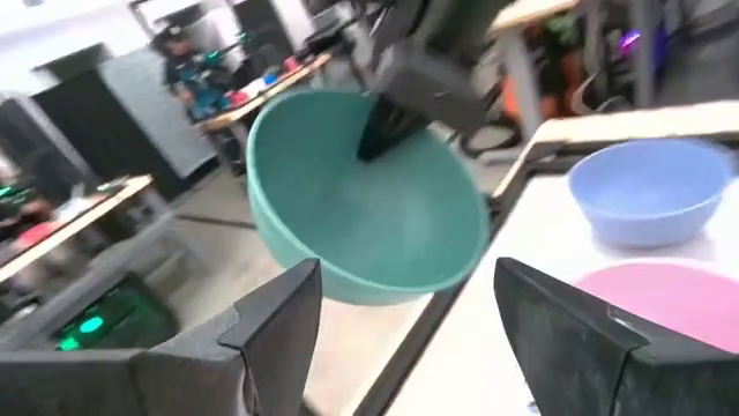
Operator: I'm trying to figure out how much farther back pixel (162, 216) is than pixel (119, 297). Any idea?
(A) 1.0 feet
(B) 1.6 feet
(C) 0.6 feet
(D) 0.4 feet
Robot: (B) 1.6 feet
Operator: i need the depth for pixel (117, 39)
(A) 6.0 feet
(B) 2.7 feet
(C) 1.2 feet
(D) 13.1 feet
Robot: (D) 13.1 feet
Operator: If I drew a straight line from pixel (117, 39) to pixel (304, 21), how long would it be?
(A) 47.8 feet
(B) 12.8 feet
(C) 24.7 feet
(D) 6.6 feet
Robot: (D) 6.6 feet
Operator: Say the depth of pixel (457, 117).
(A) 0.3 feet
(B) 0.6 feet
Robot: (B) 0.6 feet
Operator: Could you check which is nearer to the camera, pixel (304, 21) or pixel (374, 101)?
(A) pixel (374, 101)
(B) pixel (304, 21)
Robot: (A) pixel (374, 101)
Operator: What's the range from the camera to pixel (695, 30)?
(A) 4.5 feet
(B) 7.4 feet
Robot: (B) 7.4 feet
Operator: Could you tell me how far apart pixel (457, 117) and pixel (374, 101) really are?
(A) 0.4 feet
(B) 0.3 feet
Robot: (B) 0.3 feet
Operator: For the log: distance between pixel (695, 30) and pixel (119, 297)?
(A) 28.9 feet
(B) 13.6 feet
Robot: (B) 13.6 feet
